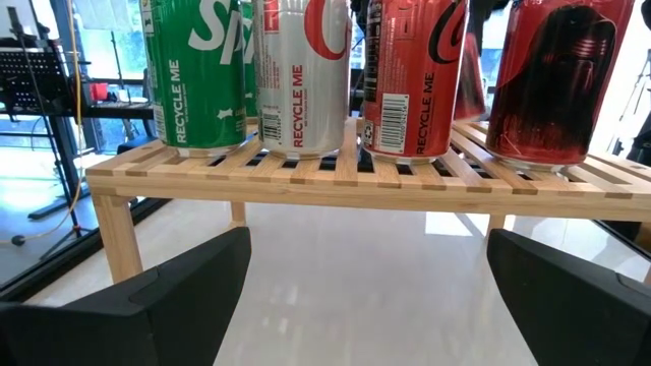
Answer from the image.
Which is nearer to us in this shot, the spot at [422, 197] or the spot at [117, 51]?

the spot at [422, 197]

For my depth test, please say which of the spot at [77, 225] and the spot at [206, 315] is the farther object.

the spot at [77, 225]

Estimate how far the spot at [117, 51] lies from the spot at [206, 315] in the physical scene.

398.7 centimeters

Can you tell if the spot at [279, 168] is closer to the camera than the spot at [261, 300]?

yes

